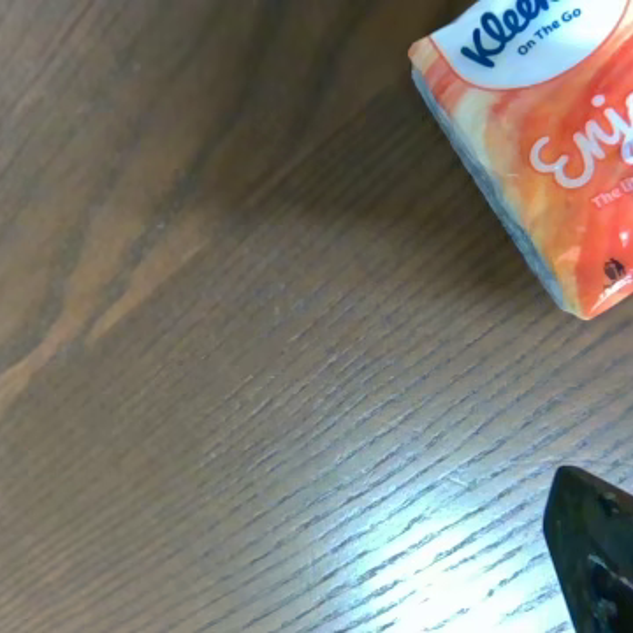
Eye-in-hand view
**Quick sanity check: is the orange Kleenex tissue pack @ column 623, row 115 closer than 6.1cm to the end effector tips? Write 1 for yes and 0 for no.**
0

